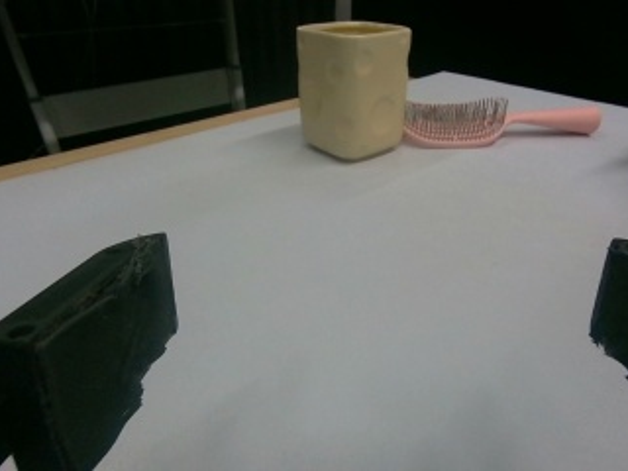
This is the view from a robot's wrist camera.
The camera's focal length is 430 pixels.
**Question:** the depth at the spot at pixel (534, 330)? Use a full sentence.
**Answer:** The depth of the spot at pixel (534, 330) is 21.2 centimeters.

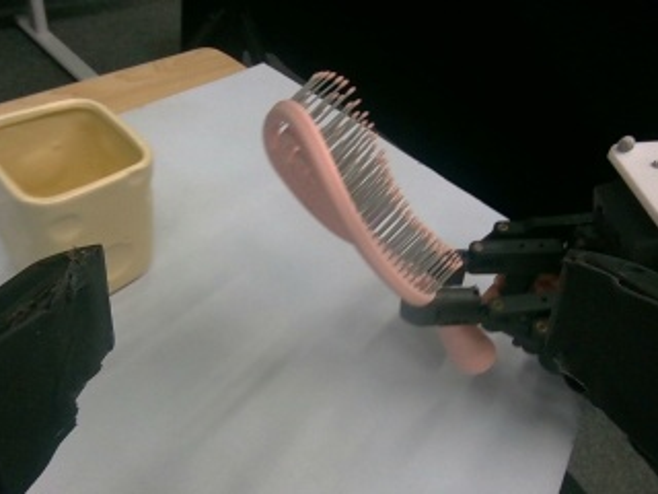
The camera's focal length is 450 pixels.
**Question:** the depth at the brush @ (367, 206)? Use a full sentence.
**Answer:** The depth of the brush @ (367, 206) is 18.8 centimeters.

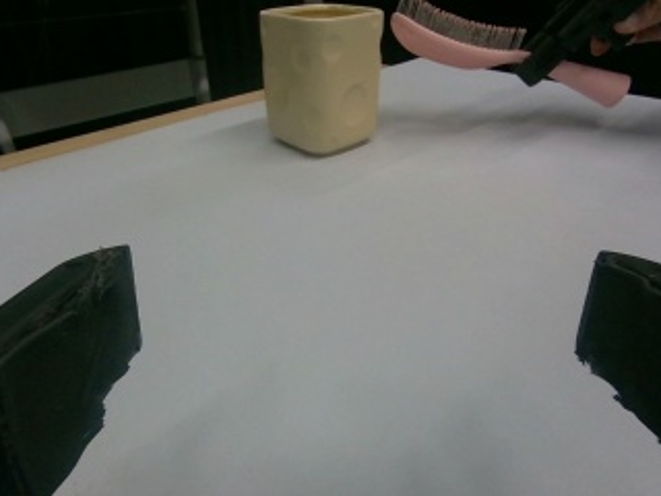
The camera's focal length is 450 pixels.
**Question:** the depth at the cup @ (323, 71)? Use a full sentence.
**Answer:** The depth of the cup @ (323, 71) is 34.5 centimeters.

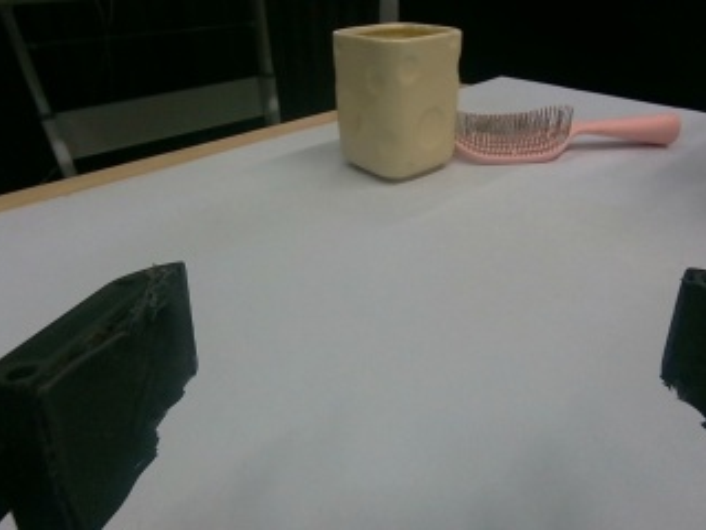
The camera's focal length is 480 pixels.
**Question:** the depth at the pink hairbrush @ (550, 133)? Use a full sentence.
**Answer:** The depth of the pink hairbrush @ (550, 133) is 43.9 centimeters.

